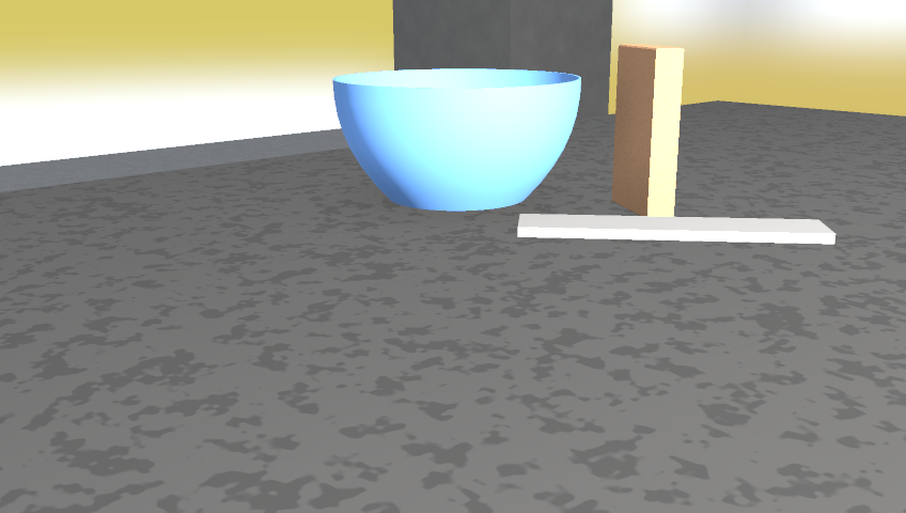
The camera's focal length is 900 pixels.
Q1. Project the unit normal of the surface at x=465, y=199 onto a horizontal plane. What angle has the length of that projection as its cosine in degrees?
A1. 41°.

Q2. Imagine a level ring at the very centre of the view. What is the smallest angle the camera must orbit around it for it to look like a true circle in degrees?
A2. 74°.

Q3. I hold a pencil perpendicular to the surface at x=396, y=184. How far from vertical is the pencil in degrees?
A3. 54°.

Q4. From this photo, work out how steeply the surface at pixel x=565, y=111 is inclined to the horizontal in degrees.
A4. 81°.

